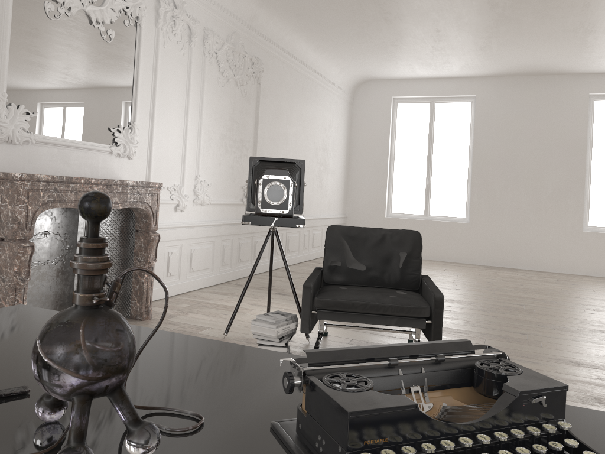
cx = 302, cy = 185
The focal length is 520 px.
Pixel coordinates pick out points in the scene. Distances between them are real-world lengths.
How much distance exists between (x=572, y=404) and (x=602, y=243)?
759cm

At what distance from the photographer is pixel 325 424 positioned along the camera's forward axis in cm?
61

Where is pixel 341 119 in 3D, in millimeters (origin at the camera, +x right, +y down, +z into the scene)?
(817, -1382, 11032)

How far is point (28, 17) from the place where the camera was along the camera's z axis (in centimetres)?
395

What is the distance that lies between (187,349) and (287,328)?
8.54 feet

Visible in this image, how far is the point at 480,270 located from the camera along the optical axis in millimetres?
9656

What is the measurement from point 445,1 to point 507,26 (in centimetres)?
138

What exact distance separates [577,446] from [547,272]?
33.8 feet

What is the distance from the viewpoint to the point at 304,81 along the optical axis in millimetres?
9059

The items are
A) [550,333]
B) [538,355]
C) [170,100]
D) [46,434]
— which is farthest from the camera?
[170,100]

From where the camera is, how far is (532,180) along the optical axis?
33.6ft

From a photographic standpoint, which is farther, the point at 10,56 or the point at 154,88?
the point at 154,88

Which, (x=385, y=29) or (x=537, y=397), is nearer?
(x=537, y=397)

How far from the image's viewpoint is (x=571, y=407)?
33.7 inches

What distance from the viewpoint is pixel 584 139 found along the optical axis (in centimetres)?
994

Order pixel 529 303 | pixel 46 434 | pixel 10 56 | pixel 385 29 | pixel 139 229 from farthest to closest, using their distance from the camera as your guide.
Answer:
1. pixel 385 29
2. pixel 529 303
3. pixel 139 229
4. pixel 10 56
5. pixel 46 434

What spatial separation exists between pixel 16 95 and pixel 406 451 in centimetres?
412

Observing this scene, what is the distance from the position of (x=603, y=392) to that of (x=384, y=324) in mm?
1533

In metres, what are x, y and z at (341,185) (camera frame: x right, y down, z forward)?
(0.85, 0.02, 11.29)

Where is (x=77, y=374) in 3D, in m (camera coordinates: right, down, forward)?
(-0.25, 0.21, 0.58)

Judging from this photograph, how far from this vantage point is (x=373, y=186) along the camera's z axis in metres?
11.4

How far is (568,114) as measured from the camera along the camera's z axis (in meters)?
10.1

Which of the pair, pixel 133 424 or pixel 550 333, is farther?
pixel 550 333
